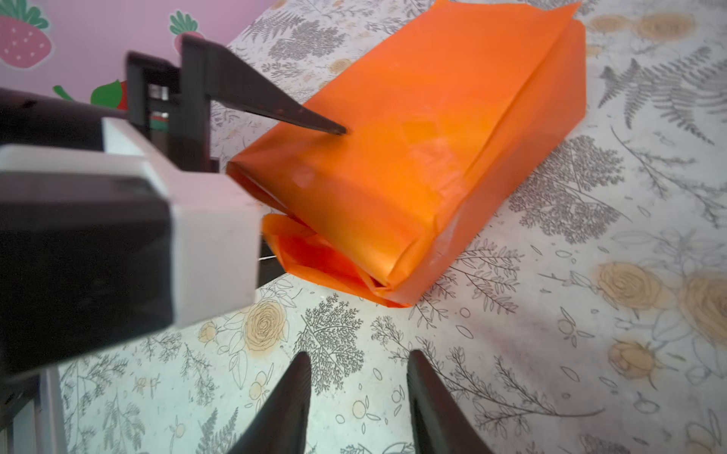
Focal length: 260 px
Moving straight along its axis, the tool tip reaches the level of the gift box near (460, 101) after 0.103 metres.
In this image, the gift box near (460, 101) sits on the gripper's right.
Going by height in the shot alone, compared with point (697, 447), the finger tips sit higher.
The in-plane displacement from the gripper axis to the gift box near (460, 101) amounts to 0.059 metres to the right and 0.080 metres up.
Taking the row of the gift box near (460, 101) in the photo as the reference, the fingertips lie below it.
